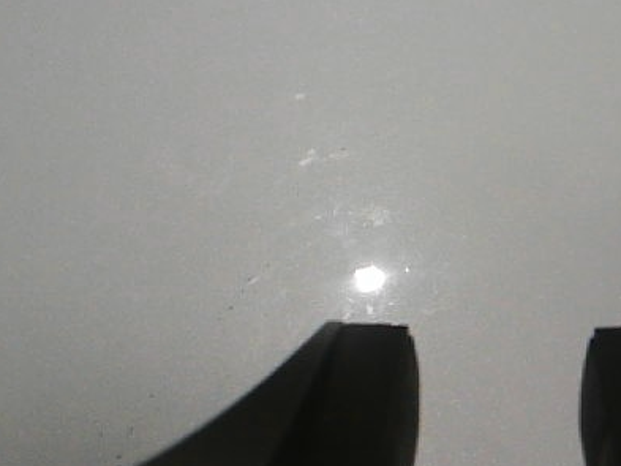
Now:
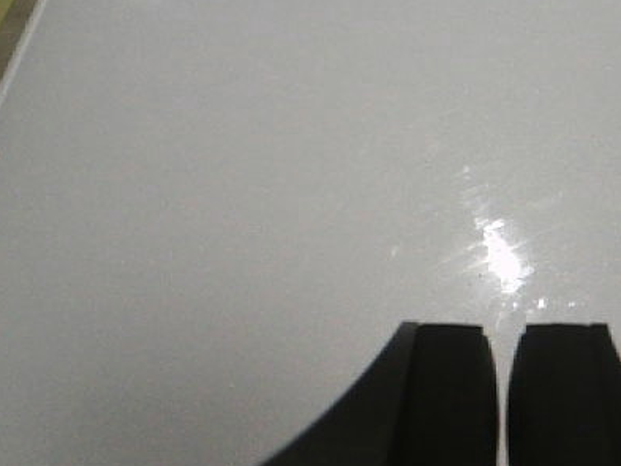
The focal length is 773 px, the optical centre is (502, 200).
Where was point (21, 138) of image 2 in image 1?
out of view
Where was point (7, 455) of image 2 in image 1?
out of view
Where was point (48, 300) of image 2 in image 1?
out of view
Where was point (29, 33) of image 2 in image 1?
out of view
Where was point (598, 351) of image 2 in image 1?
on the gripper
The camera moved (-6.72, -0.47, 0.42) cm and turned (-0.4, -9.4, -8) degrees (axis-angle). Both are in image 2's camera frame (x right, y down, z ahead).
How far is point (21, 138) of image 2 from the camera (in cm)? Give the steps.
Match in image 1: out of view, so can't triangulate
Estimated depth ≈ 48.9 cm
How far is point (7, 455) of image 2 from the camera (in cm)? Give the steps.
Match in image 1: out of view, so can't triangulate
Estimated depth ≈ 37.4 cm
